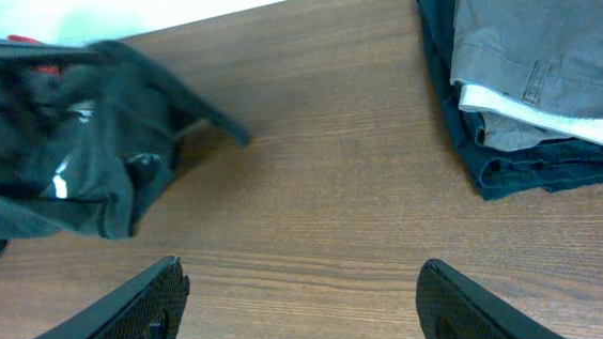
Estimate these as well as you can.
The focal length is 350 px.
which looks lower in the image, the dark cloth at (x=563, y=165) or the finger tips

the finger tips

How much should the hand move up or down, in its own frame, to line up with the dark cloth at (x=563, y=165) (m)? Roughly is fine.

0.07 meters down

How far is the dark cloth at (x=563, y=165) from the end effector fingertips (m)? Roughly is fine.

0.33 meters

